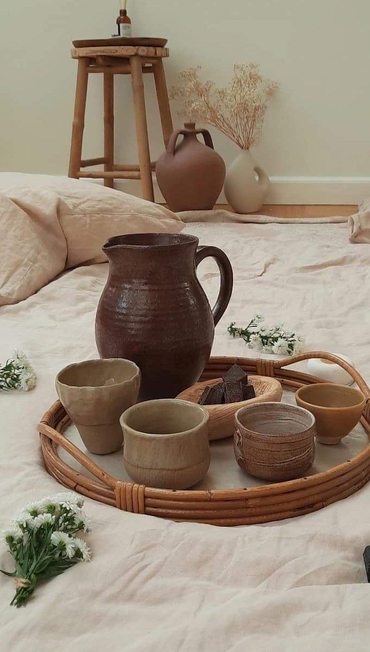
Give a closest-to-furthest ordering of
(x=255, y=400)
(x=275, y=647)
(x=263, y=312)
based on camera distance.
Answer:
(x=275, y=647), (x=255, y=400), (x=263, y=312)

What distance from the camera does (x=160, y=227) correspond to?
220 cm

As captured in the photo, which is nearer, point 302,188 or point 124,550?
point 124,550

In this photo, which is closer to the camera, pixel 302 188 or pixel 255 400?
pixel 255 400

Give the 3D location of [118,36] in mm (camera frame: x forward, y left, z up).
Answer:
(3329, 280, 1231)

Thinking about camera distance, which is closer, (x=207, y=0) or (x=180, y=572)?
(x=180, y=572)

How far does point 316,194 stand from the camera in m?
3.51

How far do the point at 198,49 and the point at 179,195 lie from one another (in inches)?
30.5

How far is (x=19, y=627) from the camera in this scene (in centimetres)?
67

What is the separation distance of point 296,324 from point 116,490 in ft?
2.93

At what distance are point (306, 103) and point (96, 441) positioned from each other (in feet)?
9.32

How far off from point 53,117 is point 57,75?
19 cm

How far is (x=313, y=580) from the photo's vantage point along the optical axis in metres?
0.73

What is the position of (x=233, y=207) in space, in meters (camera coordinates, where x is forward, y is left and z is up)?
(3.40, -0.21, 0.52)

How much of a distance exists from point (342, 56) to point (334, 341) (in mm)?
2237

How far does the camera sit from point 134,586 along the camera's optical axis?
0.72 metres

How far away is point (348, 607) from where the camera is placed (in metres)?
0.68

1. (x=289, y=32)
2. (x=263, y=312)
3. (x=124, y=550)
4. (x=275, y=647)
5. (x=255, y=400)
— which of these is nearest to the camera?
(x=275, y=647)

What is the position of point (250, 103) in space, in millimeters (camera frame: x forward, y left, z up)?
(3318, -278, 948)

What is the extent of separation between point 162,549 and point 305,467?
175mm

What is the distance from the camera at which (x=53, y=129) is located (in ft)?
12.0

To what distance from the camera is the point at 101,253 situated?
215 centimetres

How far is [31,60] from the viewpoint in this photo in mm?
3593
